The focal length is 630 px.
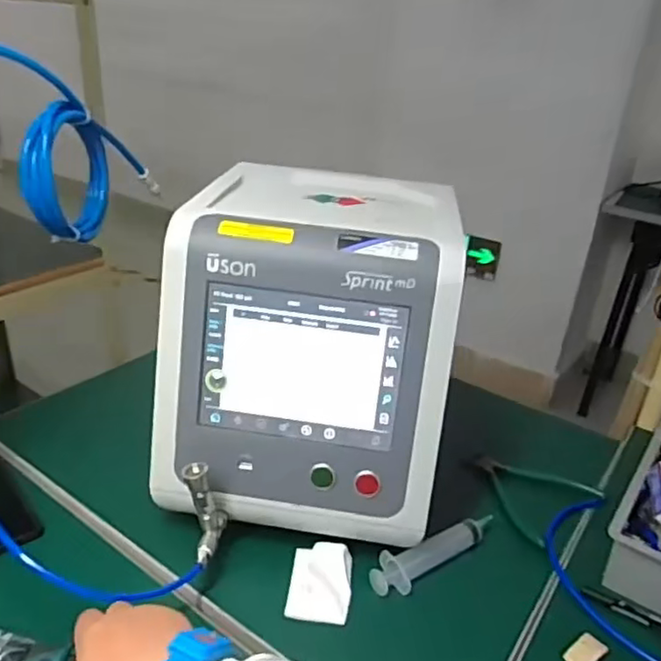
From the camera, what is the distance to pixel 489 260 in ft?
6.698

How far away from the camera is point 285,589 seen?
0.549 metres

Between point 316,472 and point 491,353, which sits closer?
point 316,472

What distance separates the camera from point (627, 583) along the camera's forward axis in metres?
0.564

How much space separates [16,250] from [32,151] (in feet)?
4.078

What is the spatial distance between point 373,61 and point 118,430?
1126 mm

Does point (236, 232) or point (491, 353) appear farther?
point (491, 353)

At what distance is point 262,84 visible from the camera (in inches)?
61.85

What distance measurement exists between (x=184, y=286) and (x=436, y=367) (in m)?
0.223

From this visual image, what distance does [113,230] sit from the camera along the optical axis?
4.289ft

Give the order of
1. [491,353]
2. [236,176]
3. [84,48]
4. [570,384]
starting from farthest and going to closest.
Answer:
[570,384], [491,353], [84,48], [236,176]

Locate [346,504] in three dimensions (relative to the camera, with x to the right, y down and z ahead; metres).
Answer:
(0.014, 0.154, 0.557)

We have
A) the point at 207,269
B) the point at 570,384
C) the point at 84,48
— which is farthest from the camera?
the point at 570,384

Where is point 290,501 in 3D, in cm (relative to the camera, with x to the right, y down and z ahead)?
(-3.6, 15.3, 56.3)

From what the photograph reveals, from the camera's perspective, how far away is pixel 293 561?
1.875 feet

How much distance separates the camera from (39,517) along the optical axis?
0.602 m

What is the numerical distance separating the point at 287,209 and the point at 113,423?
34.6cm

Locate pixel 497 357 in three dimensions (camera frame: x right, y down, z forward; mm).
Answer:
(562, 90, 2123)

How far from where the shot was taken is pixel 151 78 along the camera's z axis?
1572 millimetres

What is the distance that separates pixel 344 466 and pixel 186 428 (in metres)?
0.145

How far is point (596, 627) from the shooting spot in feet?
1.737

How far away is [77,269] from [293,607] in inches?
39.28

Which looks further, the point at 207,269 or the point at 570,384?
the point at 570,384
